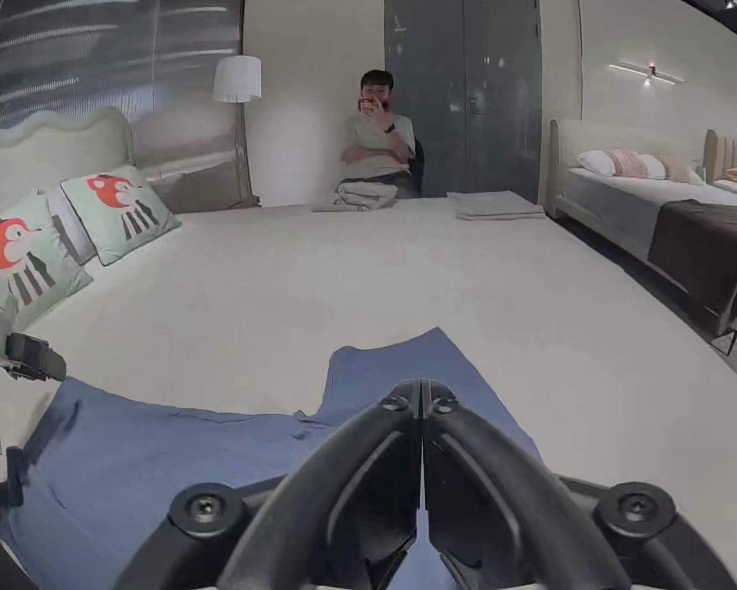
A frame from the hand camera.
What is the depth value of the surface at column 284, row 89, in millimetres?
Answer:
Approximately 2324 mm
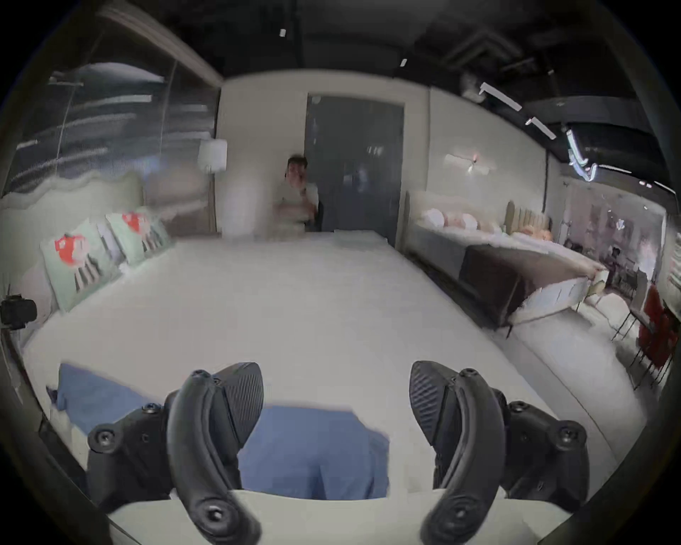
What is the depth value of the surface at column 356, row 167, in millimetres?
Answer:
Approximately 2645 mm
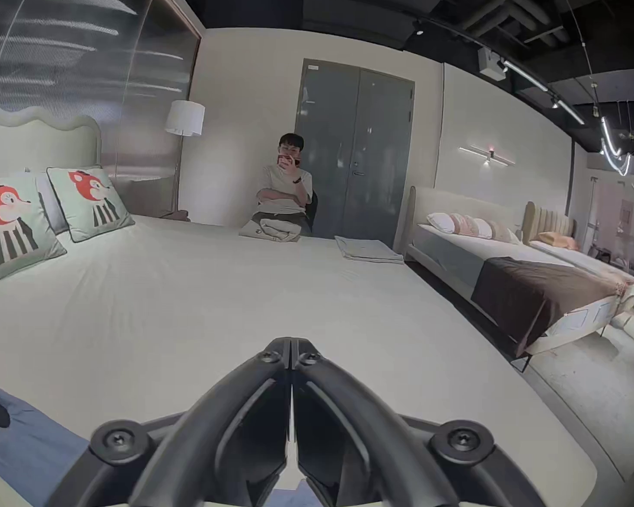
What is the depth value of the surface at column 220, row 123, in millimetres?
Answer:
Approximately 2491 mm
